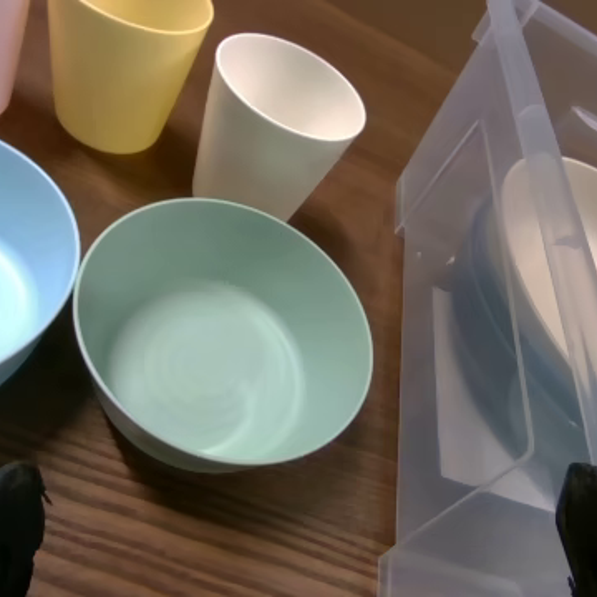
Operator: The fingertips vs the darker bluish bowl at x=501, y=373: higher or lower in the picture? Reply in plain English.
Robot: In the picture, the fingertips appear lower than the darker bluish bowl at x=501, y=373.
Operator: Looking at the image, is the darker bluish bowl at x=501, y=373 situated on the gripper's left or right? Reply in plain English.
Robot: The darker bluish bowl at x=501, y=373 lies to the gripper's right.
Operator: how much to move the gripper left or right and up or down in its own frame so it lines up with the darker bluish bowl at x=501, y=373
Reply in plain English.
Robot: In the end effector's frame, pointing the fingers straight at the darker bluish bowl at x=501, y=373 calls for a shift of 7 centimetres to the right and 4 centimetres down.
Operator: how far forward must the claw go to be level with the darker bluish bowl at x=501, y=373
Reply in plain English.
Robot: Depth-wise, along the approach, the darker bluish bowl at x=501, y=373 lies in front of the fingers by 9 centimetres.
